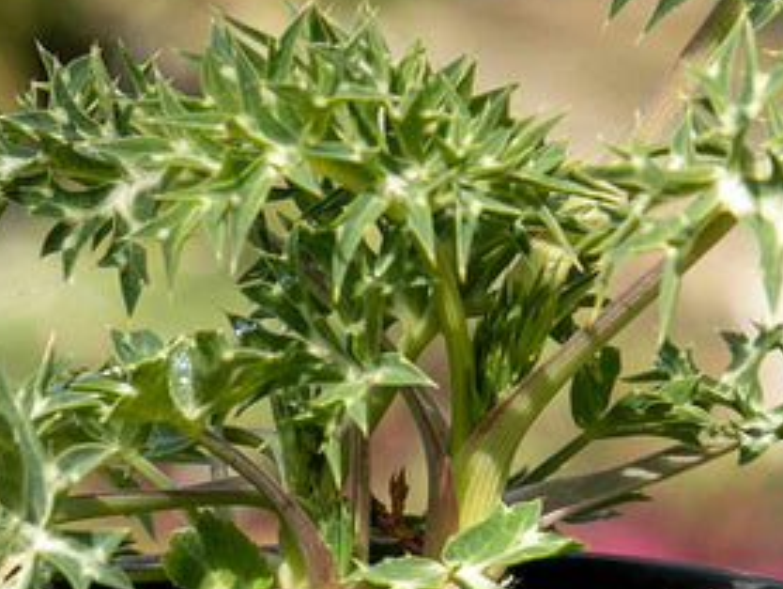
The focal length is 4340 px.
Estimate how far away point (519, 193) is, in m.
0.478
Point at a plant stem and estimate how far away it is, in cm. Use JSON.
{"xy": [556, 379], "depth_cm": 49.7}
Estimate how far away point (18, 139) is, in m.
0.489
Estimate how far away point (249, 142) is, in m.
0.471
